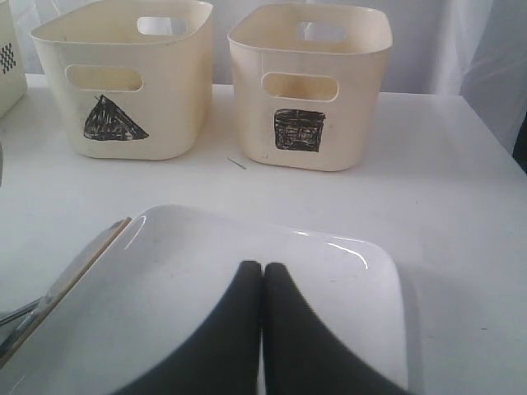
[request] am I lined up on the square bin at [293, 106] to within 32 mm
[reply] nope
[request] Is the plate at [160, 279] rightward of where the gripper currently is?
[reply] nope
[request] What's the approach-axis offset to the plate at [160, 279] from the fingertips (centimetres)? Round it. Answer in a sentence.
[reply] Depth-wise, along the approach, the plate at [160, 279] lies in front of the fingers by 22 cm.
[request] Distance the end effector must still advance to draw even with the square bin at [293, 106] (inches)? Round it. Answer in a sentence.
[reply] Projected onto the approach axis, the distance from the fingertips to the square bin at [293, 106] comes to 15 in.
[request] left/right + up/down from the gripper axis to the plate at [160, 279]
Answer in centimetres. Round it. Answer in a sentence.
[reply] Aligning the claw with the plate at [160, 279] in the tool frame takes 9 cm to the left and 14 cm down.
